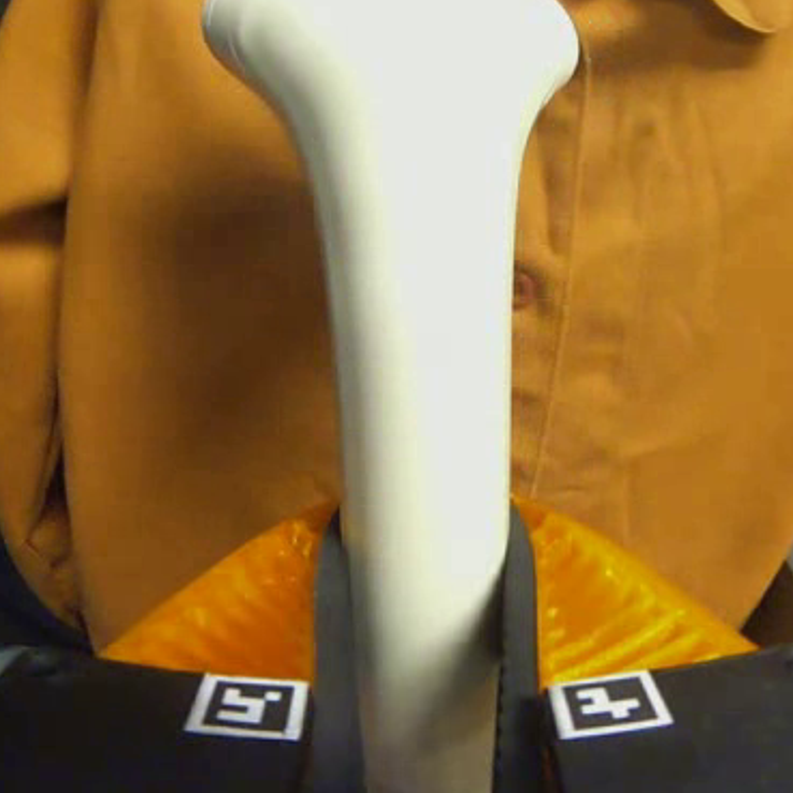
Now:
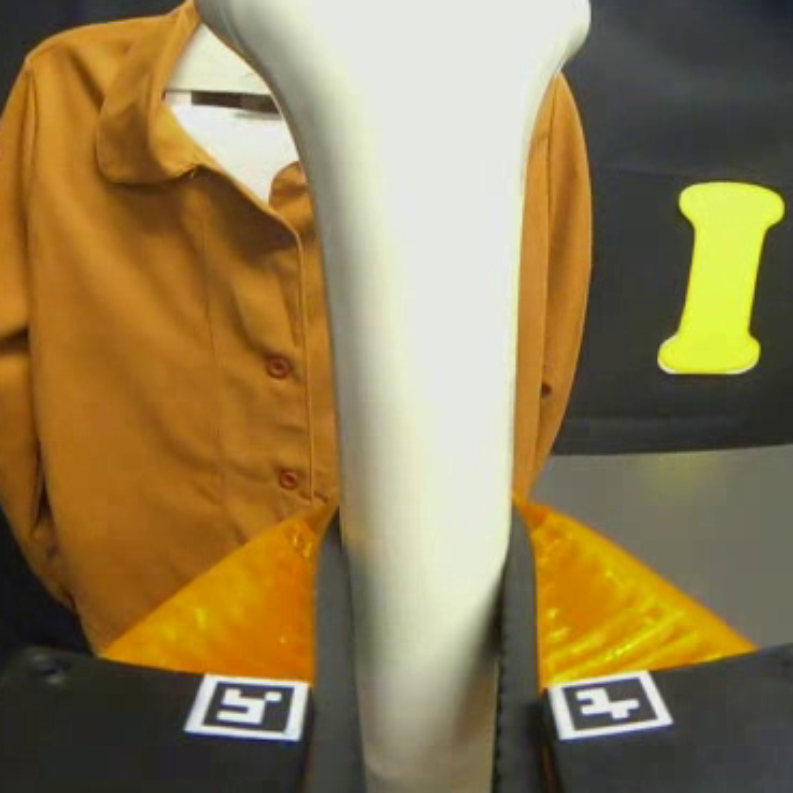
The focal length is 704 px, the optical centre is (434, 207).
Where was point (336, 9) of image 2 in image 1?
moved
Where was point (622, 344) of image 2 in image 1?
hidden
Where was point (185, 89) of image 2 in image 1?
out of view
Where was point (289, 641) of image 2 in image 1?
on the gripper
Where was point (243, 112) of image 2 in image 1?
out of view
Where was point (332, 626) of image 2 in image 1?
on the gripper
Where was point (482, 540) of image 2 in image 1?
on the gripper
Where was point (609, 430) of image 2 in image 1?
hidden
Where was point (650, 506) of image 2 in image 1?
out of view
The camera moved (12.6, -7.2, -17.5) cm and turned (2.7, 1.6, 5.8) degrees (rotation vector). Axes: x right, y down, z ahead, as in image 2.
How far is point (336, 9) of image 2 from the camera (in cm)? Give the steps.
Same point in image 1: it moved, so can't triangulate
Depth by eye: about 11.7 cm
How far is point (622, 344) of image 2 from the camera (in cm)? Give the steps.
Same point in image 1: hidden, so can't triangulate
Depth by eye: about 91.1 cm
